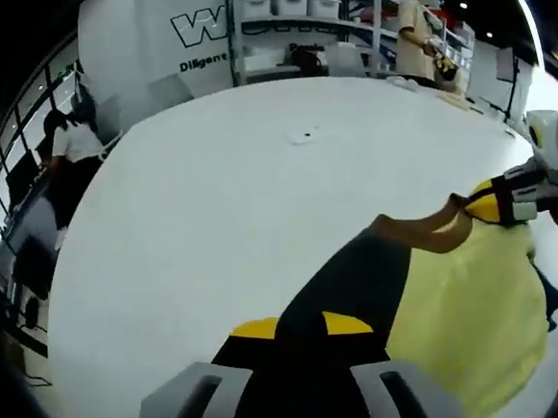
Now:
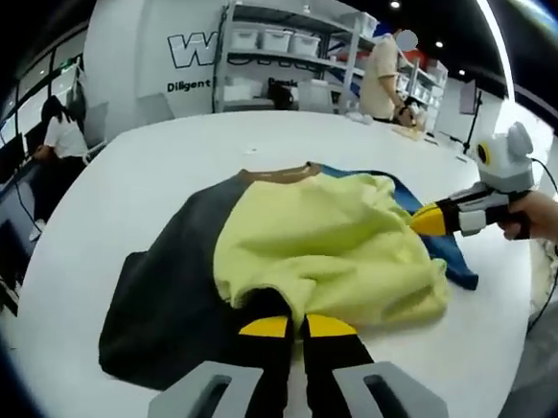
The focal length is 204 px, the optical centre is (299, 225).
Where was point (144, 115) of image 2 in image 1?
[160, 98]
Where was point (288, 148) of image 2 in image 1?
[347, 129]
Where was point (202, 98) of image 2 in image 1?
[221, 72]
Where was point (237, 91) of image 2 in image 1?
[258, 60]
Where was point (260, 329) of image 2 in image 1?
on the gripper
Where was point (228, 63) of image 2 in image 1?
[243, 34]
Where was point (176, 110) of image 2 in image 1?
[194, 88]
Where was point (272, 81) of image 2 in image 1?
[295, 46]
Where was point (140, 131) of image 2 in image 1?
[153, 121]
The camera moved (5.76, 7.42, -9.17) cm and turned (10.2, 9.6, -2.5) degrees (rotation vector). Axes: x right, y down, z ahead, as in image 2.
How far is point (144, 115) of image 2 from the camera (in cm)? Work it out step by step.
Match in image 1: (160, 98)
Lens distortion: too large to triangulate
Depth by eye ~ 108.5 cm
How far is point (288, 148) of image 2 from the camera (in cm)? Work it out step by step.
Match in image 1: (347, 129)
Lens distortion: too large to triangulate
Depth by eye ~ 44.1 cm
